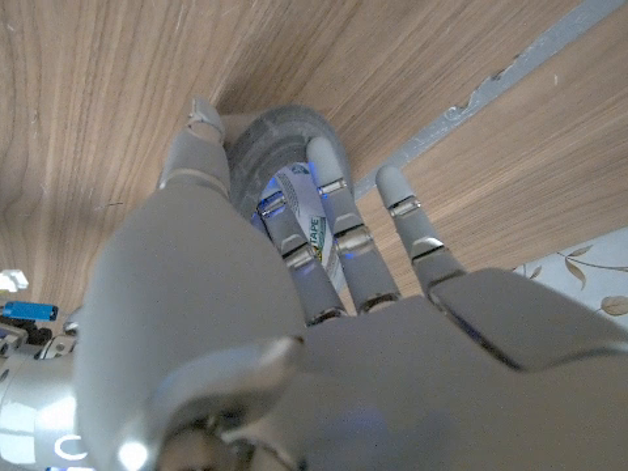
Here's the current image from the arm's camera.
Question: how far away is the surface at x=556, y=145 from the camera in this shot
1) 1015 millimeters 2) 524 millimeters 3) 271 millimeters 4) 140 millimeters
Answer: 3

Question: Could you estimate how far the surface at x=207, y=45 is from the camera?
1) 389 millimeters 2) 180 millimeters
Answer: 2

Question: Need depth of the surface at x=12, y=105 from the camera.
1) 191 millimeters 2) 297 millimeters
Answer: 1

